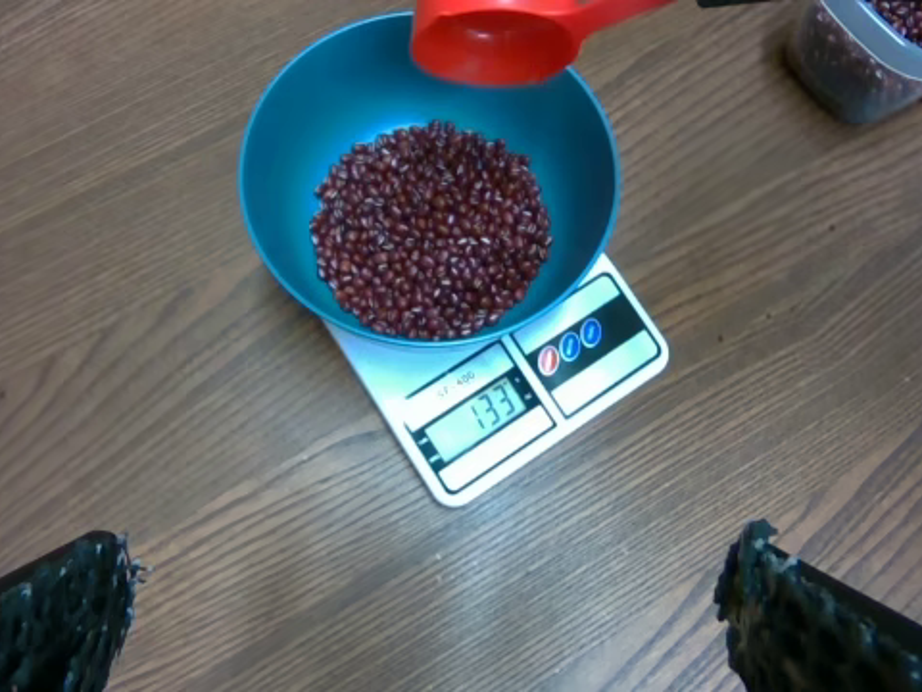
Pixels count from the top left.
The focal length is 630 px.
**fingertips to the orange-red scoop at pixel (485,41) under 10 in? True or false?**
true

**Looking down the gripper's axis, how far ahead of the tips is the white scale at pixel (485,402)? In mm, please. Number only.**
214

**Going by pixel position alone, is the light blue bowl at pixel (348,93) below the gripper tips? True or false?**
false

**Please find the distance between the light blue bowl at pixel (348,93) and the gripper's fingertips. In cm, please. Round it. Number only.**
28

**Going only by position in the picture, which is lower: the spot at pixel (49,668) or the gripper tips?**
the spot at pixel (49,668)

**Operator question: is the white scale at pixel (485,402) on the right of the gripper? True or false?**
true

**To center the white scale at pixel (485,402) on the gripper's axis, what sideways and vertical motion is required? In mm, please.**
27 right, 100 down

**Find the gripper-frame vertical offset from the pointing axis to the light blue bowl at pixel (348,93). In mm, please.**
49 up

